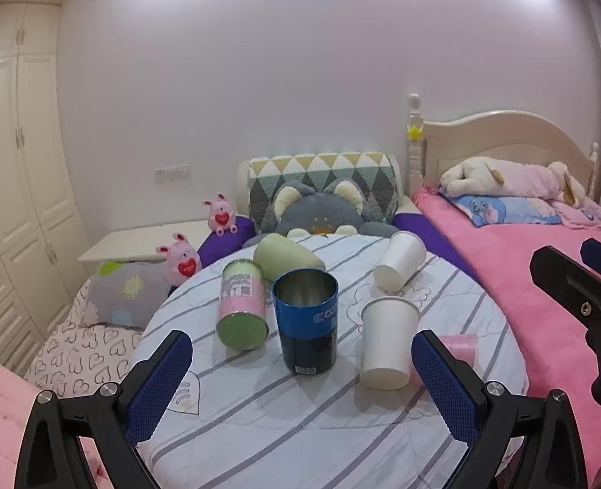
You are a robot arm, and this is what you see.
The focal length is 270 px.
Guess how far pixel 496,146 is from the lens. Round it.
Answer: The depth is 111 centimetres.
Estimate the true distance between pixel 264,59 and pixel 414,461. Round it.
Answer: Somewhere around 142 centimetres.
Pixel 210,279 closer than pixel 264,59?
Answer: Yes
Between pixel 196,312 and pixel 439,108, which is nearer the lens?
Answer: Pixel 196,312 sits closer.
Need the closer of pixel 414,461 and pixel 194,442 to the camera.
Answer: Pixel 414,461 is nearer the lens.
